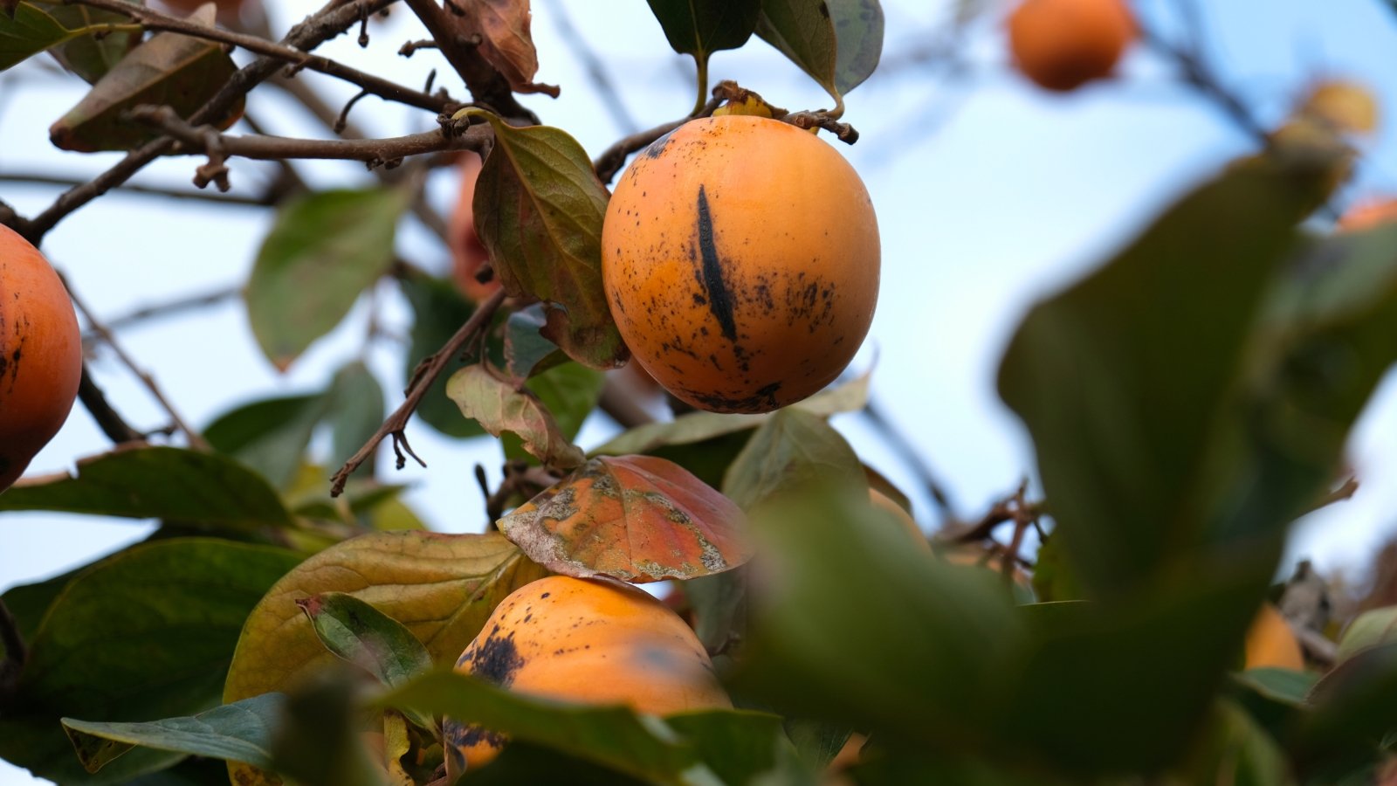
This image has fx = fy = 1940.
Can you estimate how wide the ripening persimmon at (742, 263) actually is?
6.8cm.
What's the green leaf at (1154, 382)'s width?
5.5cm.
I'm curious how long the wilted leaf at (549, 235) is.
7.4cm.
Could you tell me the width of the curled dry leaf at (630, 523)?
3.1cm.
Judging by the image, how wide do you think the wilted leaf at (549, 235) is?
3.3cm.
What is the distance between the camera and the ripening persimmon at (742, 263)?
46.6cm.
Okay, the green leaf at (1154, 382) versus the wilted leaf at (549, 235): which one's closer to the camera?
The green leaf.
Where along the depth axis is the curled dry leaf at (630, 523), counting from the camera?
49.4cm.
